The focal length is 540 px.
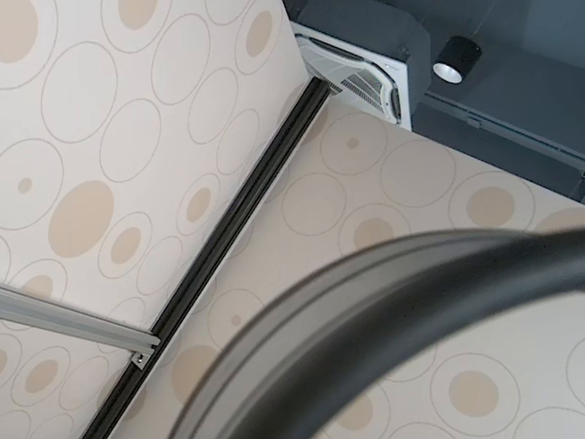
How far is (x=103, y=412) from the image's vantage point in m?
0.89

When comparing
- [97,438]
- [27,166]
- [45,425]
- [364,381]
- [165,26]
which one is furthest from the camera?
[97,438]

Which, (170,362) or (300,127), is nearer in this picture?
(170,362)

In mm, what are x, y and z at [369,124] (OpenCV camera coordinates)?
(112, -143, 981)

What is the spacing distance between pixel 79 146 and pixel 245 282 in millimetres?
420

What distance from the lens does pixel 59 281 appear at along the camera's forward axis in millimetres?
666

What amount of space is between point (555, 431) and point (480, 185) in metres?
0.33

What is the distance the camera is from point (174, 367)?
91.7 cm

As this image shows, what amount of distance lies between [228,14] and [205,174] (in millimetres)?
224

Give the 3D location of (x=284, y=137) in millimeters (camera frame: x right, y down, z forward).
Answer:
(-24, -130, 978)

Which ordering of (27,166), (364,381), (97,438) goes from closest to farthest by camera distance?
(364,381) → (27,166) → (97,438)

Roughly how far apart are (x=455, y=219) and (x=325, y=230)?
0.607 feet

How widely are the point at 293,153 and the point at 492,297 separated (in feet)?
3.06

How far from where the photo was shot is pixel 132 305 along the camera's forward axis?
832 mm

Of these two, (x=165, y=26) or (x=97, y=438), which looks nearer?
(x=165, y=26)

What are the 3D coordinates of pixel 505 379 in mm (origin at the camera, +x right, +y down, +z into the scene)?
(273, 206, 819)

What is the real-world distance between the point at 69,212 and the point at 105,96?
13.9cm

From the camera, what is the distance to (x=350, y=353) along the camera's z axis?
67mm

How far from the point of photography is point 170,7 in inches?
24.70

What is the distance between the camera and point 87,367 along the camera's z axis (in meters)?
0.81

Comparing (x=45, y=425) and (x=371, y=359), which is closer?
(x=371, y=359)

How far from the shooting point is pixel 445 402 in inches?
32.37

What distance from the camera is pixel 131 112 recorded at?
646 millimetres
